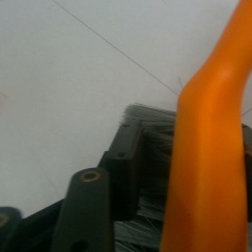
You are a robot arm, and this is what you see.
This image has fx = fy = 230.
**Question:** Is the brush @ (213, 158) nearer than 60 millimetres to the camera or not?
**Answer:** No.

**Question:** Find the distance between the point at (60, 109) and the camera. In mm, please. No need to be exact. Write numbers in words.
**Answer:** One hundred sixty-five millimetres.

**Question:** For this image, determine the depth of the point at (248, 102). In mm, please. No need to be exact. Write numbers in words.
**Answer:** One hundred fifteen millimetres.

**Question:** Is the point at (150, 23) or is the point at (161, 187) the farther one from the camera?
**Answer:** The point at (150, 23).

